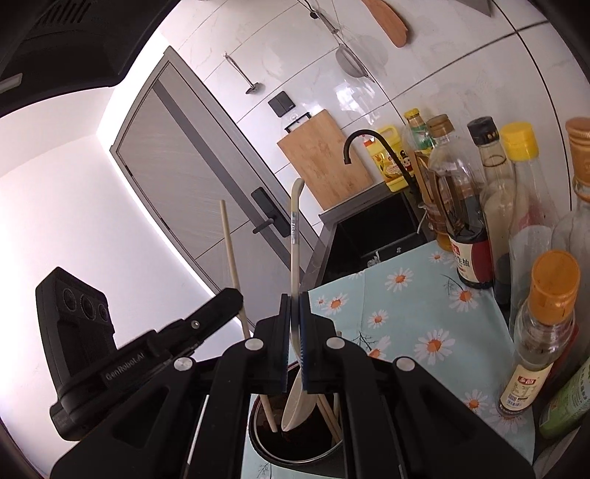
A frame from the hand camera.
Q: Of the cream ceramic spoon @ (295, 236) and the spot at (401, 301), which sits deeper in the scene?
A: spot at (401, 301)
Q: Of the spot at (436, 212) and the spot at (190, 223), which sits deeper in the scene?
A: spot at (190, 223)
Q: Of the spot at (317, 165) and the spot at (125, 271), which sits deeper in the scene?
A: spot at (125, 271)
